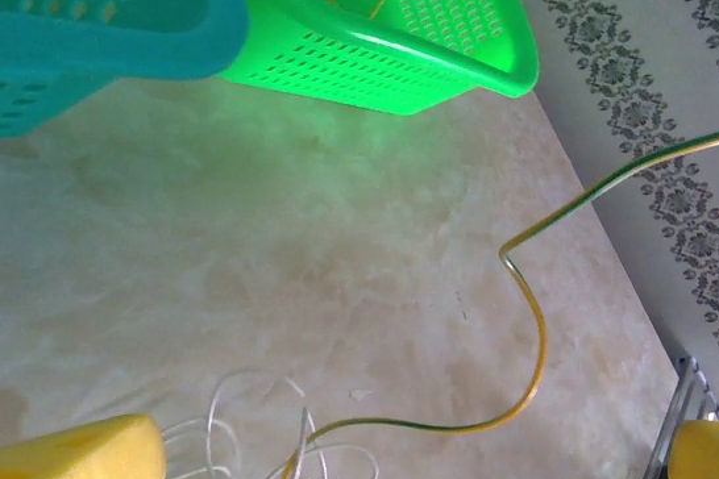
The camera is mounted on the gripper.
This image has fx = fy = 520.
If a marble started at the light blue basket at pixel 98,8 and rolled straight toward the left edge of the photo, would it cross the photo's centre line?
=> no
If the camera pans right, will the light blue basket at pixel 98,8 drift toward the middle of the frame?
=> no
